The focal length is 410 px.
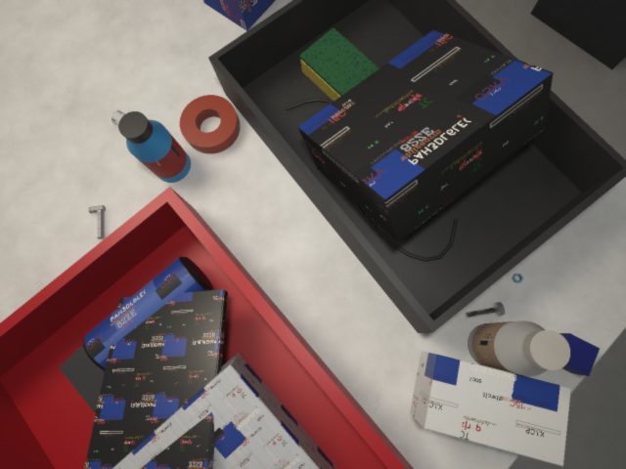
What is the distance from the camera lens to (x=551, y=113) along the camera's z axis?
438 mm

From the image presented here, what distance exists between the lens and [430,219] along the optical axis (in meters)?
0.476

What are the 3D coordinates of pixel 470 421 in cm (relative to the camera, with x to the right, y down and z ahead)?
(13.8, 16.4, 35.7)

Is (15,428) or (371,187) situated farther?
(15,428)

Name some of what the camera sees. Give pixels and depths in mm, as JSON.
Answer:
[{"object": "box", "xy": [492, 407], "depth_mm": 359}, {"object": "bottle", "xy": [518, 348], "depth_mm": 336}]

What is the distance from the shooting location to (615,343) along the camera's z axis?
1318mm

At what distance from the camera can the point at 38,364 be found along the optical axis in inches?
18.21

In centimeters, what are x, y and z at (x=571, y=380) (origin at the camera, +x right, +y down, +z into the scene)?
(27.2, 15.4, 42.9)

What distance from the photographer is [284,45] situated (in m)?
0.516

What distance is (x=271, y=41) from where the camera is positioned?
0.495 metres

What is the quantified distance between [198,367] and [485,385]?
0.262 meters

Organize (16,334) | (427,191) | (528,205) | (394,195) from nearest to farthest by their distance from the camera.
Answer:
(394,195) < (427,191) < (16,334) < (528,205)

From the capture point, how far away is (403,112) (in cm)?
40.3

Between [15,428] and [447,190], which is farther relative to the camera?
[15,428]

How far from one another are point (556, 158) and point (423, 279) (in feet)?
0.692

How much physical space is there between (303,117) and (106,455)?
415 mm

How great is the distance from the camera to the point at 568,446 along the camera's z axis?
125.6 cm

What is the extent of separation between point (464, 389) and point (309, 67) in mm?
397
